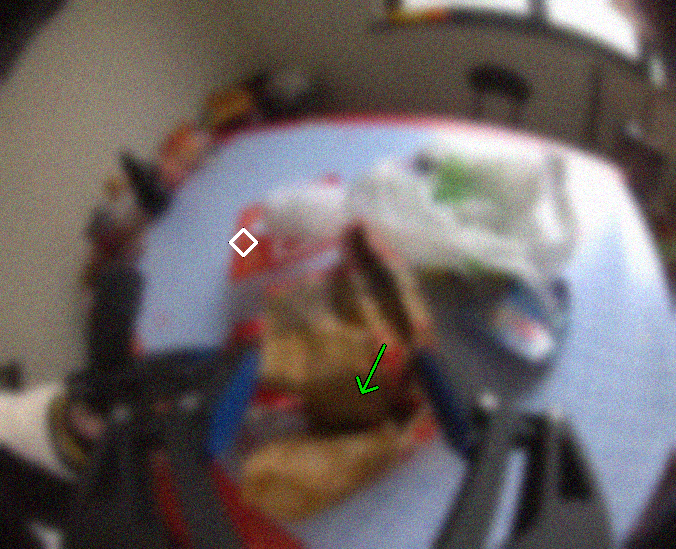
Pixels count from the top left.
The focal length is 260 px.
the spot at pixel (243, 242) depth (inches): 12
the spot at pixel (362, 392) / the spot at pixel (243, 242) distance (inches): 10
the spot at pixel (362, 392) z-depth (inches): 5
